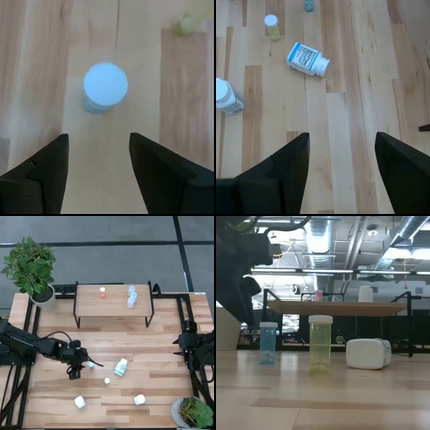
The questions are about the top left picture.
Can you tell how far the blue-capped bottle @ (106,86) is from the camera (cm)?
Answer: 11.3 centimeters
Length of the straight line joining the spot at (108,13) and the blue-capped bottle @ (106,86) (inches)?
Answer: 4.3 inches
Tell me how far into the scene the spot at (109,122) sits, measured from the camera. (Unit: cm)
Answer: 17.4 centimeters
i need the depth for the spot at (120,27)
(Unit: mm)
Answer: 189 millimeters
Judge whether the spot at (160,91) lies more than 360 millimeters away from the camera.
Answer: no
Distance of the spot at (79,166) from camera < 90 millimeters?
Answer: no
